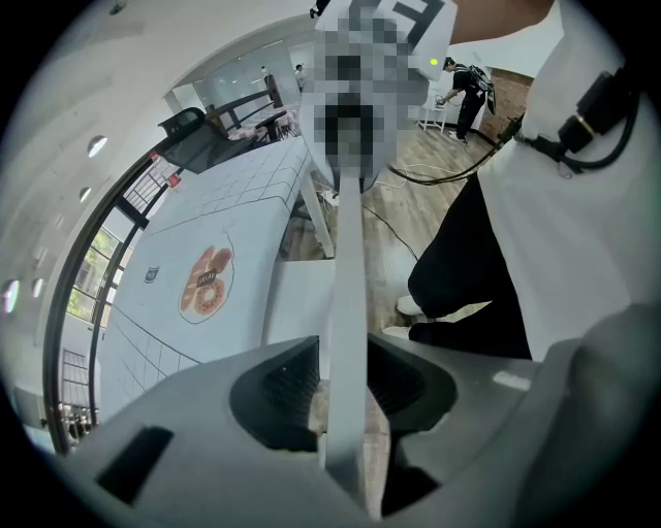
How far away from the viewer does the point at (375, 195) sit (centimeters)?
Approx. 133.5 centimeters
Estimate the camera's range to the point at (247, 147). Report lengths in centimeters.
Approx. 51.3 centimeters
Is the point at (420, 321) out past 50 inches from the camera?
Nope
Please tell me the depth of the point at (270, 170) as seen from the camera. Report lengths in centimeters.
Approx. 36.4 centimeters
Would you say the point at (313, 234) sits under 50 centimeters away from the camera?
Nope
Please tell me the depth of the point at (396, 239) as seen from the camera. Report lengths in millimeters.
Approx. 1078 millimeters
